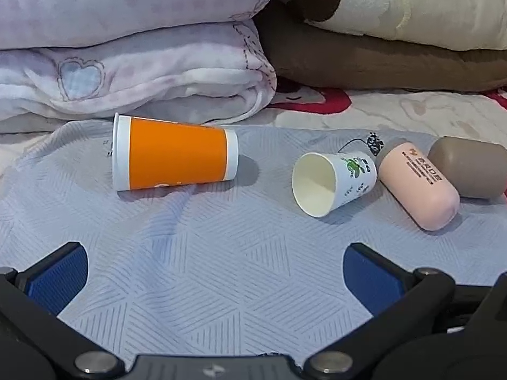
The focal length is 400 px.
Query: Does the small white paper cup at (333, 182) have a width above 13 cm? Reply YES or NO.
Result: NO
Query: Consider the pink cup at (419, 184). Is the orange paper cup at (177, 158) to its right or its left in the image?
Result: Left
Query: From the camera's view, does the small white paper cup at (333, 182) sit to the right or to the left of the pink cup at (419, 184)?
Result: Left
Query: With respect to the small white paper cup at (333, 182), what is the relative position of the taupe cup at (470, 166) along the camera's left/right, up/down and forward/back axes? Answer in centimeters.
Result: Right: 19 cm, up: 1 cm and forward: 2 cm
